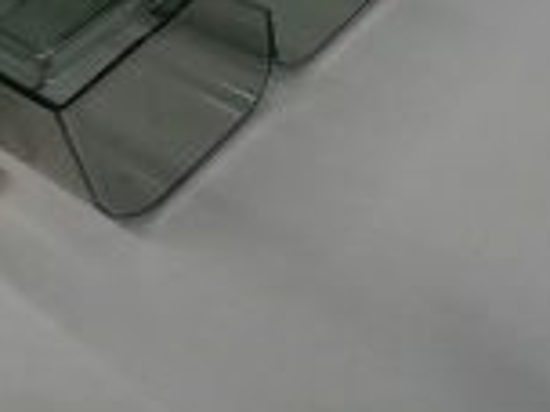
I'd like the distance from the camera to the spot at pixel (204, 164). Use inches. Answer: 7.8 inches
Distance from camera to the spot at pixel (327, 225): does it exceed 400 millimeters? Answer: no
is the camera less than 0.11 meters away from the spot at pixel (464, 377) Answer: no
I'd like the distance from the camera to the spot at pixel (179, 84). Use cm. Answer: 17.5 centimeters
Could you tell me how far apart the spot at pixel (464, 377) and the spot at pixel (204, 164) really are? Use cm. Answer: 8.0 centimeters
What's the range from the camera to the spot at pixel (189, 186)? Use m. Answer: 0.194 meters
